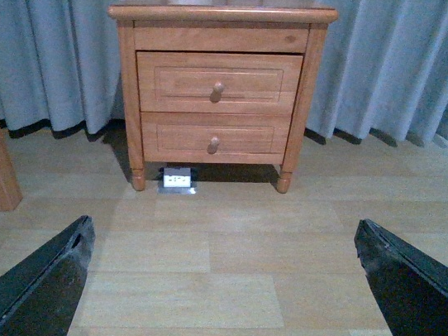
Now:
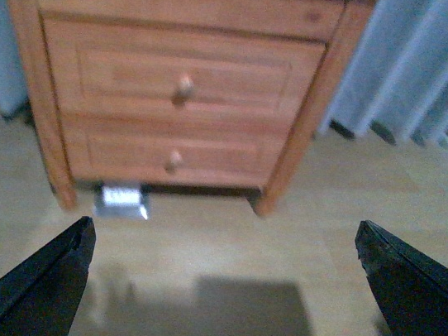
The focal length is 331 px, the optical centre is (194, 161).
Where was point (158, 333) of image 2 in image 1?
out of view
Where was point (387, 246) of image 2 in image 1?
on the gripper
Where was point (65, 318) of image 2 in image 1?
on the gripper
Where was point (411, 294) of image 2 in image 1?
on the gripper
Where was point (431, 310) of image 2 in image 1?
on the gripper
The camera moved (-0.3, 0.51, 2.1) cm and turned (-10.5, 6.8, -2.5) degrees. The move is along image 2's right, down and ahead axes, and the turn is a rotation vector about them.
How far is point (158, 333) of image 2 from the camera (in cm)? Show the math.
Same point in image 1: out of view, so can't triangulate
Estimated depth ≈ 52.6 cm
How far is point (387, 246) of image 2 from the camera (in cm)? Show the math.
Same point in image 1: it moves with the camera, so can't triangulate
Estimated depth ≈ 8.7 cm
